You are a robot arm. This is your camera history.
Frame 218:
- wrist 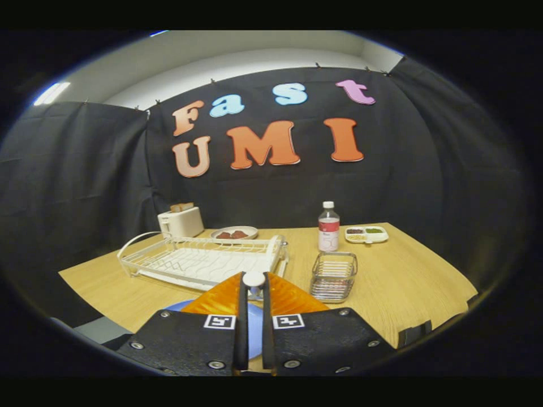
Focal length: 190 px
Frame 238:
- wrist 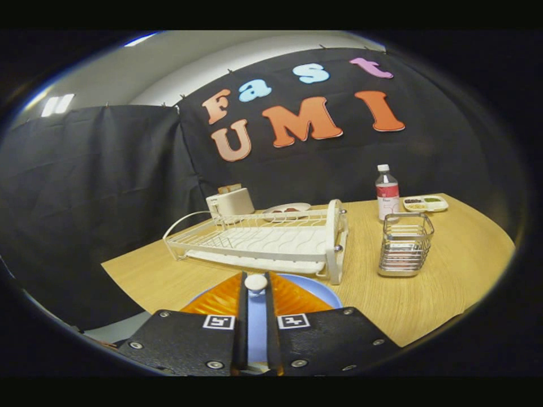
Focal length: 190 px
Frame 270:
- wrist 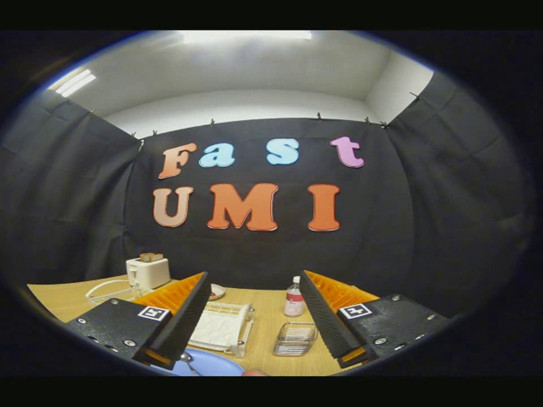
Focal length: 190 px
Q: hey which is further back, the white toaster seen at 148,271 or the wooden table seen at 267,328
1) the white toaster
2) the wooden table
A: 1)
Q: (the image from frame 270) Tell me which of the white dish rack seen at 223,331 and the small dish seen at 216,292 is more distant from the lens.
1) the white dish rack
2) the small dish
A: 2)
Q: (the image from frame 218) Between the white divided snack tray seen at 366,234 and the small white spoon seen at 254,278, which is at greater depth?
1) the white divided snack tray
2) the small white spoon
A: 1)
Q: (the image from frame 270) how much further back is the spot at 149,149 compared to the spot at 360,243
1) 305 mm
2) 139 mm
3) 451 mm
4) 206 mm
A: 4)
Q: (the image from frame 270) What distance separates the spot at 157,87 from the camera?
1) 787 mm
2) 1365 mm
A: 2)
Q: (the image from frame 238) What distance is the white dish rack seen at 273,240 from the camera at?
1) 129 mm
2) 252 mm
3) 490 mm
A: 3)
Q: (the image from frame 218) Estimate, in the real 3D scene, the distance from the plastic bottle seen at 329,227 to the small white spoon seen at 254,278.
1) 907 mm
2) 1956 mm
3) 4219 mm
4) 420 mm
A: 4)
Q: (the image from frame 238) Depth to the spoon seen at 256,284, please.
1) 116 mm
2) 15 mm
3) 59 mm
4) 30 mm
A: 1)
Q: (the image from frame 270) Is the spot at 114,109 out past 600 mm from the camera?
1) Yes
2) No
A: 1)
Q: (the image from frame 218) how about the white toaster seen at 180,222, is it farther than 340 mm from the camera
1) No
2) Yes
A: 2)
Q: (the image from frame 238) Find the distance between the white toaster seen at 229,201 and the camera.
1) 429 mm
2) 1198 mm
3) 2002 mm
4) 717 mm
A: 4)
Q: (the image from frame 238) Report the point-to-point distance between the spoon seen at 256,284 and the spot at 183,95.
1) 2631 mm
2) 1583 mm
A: 2)
